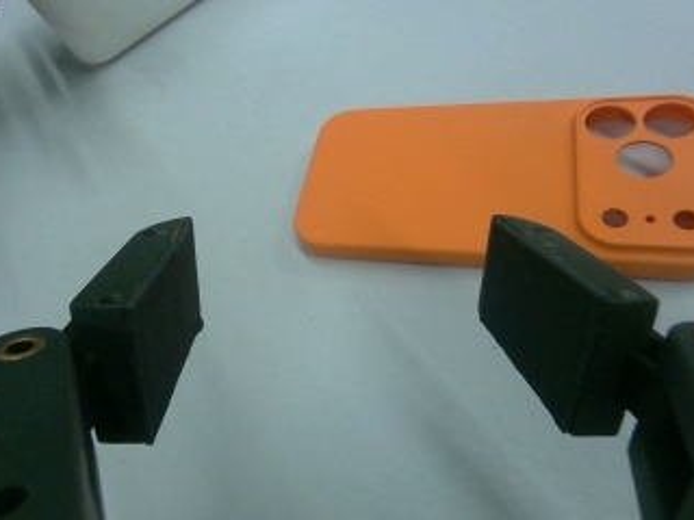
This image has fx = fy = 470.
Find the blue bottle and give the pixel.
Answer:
I can't find the blue bottle in this picture.
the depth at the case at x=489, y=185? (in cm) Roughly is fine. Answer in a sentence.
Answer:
Along the camera's viewing axis, the case at x=489, y=185 is 18 cm out.
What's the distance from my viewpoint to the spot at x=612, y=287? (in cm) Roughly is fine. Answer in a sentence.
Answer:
By my estimate, the spot at x=612, y=287 is 8 cm from the camera.
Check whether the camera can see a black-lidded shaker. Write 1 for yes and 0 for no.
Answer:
0
